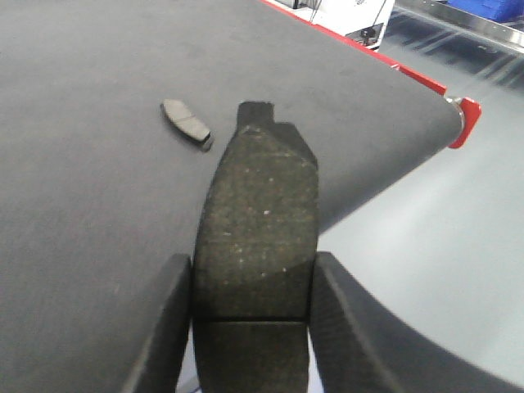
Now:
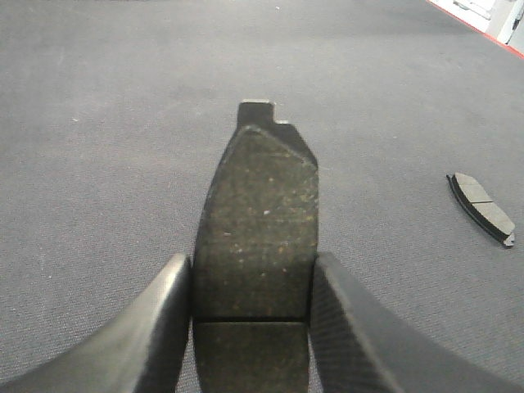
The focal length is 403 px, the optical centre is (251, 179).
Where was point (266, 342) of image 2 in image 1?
moved
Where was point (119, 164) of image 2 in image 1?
out of view
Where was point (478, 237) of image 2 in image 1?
[181, 149]
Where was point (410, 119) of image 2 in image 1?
[134, 62]
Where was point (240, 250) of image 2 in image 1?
moved
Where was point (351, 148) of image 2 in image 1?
[67, 100]
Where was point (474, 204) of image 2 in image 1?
[177, 122]
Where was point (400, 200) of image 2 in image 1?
[112, 135]
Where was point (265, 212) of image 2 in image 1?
moved
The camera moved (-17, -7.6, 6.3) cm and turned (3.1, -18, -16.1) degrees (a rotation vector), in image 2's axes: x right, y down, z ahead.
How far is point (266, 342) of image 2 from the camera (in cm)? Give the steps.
Same point in image 1: it moved, so can't triangulate
Depth ~ 10.9 cm
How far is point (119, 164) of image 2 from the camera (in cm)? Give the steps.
Same point in image 1: out of view, so can't triangulate
Depth ~ 47.0 cm
